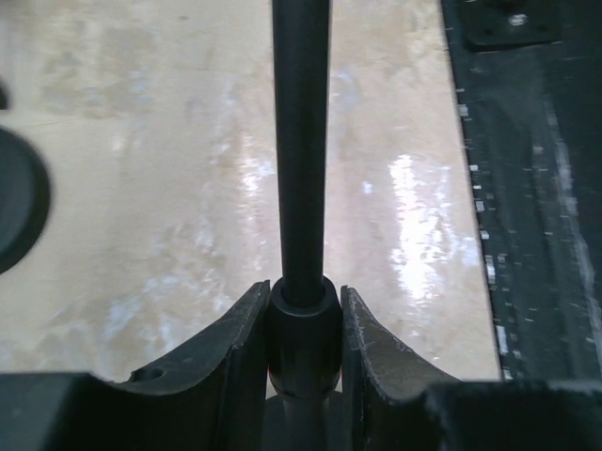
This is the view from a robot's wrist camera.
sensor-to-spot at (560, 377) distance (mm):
242
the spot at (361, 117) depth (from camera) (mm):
286
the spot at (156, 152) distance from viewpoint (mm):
286
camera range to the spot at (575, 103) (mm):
274
